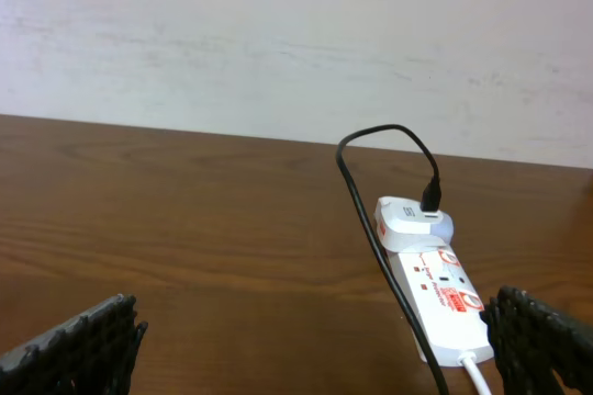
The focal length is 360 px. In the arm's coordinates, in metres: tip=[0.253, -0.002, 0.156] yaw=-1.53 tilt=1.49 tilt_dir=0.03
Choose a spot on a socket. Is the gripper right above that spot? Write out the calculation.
Socket: at (445, 291)
Spot straight below the gripper: below the image
Error right in the image: about 0.136 m
Error up in the image: about 0.167 m
Image right, in the arm's axes = (cos(yaw), sin(yaw)) = (cos(-1.53), sin(-1.53)) = (0.041, -0.999)
Image up, in the arm's axes = (-sin(yaw), cos(yaw)) = (0.999, 0.041)
Move = error right * image right + error up * image up = 0.136 * (0.041, -0.999) + 0.167 * (0.999, 0.041) = (0.172, -0.129) m
Goal = tip + move = (0.253, -0.002) + (0.172, -0.129) = (0.425, -0.131) m
Length of the move = sqrt(0.172^2 + (-0.129)^2) = 0.215 m
Lined up (within 0.02 m)? 0.215 >= 0.02, so no
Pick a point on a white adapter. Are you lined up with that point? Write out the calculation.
White adapter: at (411, 223)
Spot straight below the gripper: below the image
Error right in the image: about 0.112 m
Error up in the image: about 0.223 m
Image right, in the arm's axes = (cos(yaw), sin(yaw)) = (cos(-1.53), sin(-1.53)) = (0.041, -0.999)
Image up, in the arm's axes = (-sin(yaw), cos(yaw)) = (0.999, 0.041)
Move = error right * image right + error up * image up = 0.112 * (0.041, -0.999) + 0.223 * (0.999, 0.041) = (0.227, -0.103) m
Goal = tip + move = (0.253, -0.002) + (0.227, -0.103) = (0.480, -0.105) m
Length of the move = sqrt(0.227^2 + (-0.103)^2) = 0.249 m
Lined up (within 0.02 m)? 0.249 >= 0.02, so no
